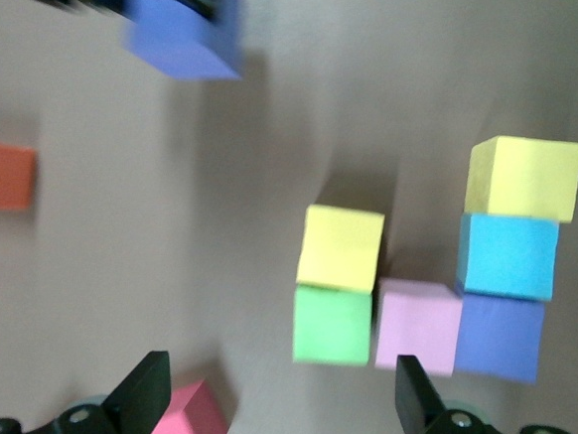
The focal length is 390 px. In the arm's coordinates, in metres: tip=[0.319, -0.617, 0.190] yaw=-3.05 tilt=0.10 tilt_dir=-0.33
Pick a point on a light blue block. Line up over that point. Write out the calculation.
Light blue block: at (506, 258)
Where the gripper would land: (312, 297)
Error right in the picture ≈ 0.148 m
Error up in the picture ≈ 0.031 m
Picture right, in the arm's axes = (cos(yaw), sin(yaw)) = (cos(-3.05), sin(-3.05)) = (-0.996, -0.091)
Picture up, in the arm's axes = (-sin(yaw), cos(yaw)) = (0.091, -0.996)
Move = error right · picture right + error up · picture up = 0.148 · (-0.996, -0.091) + 0.031 · (0.091, -0.996) = (-0.145, -0.044) m
Goal = tip + move = (0.319, -0.617) + (-0.145, -0.044) = (0.174, -0.661) m
Distance to move = √((-0.145)² + (-0.044)²) = 0.152 m
Already lined up (within 0.02 m)? 0.152 ≥ 0.02, so no
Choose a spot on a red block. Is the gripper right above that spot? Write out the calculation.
Red block: at (10, 164)
Where the gripper would land: (312, 297)
Error right in the picture ≈ -0.281 m
Error up in the picture ≈ 0.118 m
Picture right, in the arm's axes = (cos(yaw), sin(yaw)) = (cos(-3.05), sin(-3.05)) = (-0.996, -0.091)
Picture up, in the arm's axes = (-sin(yaw), cos(yaw)) = (0.091, -0.996)
Move = error right · picture right + error up · picture up = -0.281 · (-0.996, -0.091) + 0.118 · (0.091, -0.996) = (0.291, -0.092) m
Goal = tip + move = (0.319, -0.617) + (0.291, -0.092) = (0.610, -0.709) m
Distance to move = √(0.291² + (-0.092)²) = 0.305 m
Lined up (within 0.02 m)? 0.305 ≥ 0.02, so no
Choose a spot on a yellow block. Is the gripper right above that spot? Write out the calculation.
Yellow block: at (519, 177)
Where the gripper would land: (312, 297)
Error right in the picture ≈ 0.159 m
Error up in the picture ≈ 0.092 m
Picture right, in the arm's axes = (cos(yaw), sin(yaw)) = (cos(-3.05), sin(-3.05)) = (-0.996, -0.091)
Picture up, in the arm's axes = (-sin(yaw), cos(yaw)) = (0.091, -0.996)
Move = error right · picture right + error up · picture up = 0.159 · (-0.996, -0.091) + 0.092 · (0.091, -0.996) = (-0.150, -0.106) m
Goal = tip + move = (0.319, -0.617) + (-0.150, -0.106) = (0.169, -0.723) m
Distance to move = √((-0.150)² + (-0.106)²) = 0.184 m
Lined up (within 0.02 m)? 0.184 ≥ 0.02, so no
